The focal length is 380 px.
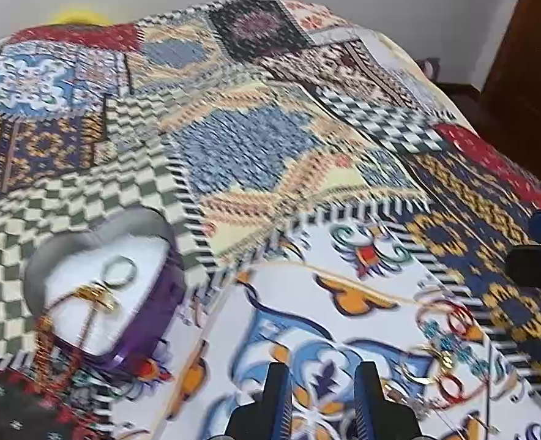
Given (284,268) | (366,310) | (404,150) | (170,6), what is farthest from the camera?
(170,6)

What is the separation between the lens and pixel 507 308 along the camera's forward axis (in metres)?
0.171

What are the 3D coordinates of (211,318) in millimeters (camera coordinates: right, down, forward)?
(-32, 51, 192)

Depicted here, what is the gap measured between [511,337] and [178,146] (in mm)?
285

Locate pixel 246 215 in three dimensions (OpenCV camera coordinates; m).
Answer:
(-0.016, -0.003, 0.259)

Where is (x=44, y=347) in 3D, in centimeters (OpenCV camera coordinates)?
(-11.6, 5.8, 15.7)

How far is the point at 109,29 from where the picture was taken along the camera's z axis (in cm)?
62.4

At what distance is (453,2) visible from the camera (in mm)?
1513

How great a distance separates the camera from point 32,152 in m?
0.355

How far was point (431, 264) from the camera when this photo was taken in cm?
20.1

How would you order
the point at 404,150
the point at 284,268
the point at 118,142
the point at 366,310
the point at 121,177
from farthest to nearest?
the point at 118,142
the point at 404,150
the point at 121,177
the point at 284,268
the point at 366,310

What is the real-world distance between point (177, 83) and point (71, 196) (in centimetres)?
27.6

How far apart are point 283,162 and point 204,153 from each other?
67 millimetres

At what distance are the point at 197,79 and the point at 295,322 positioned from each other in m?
0.420

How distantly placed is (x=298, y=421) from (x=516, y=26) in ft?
7.299

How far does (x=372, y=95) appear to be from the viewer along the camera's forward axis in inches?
20.78

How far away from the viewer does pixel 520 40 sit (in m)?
1.531

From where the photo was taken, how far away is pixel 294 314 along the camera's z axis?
17.2 centimetres

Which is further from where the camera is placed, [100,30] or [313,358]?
[100,30]

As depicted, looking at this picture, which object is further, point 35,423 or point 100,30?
point 100,30

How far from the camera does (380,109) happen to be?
0.421 meters

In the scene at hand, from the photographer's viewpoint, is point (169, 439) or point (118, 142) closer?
point (169, 439)

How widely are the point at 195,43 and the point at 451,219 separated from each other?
574 millimetres
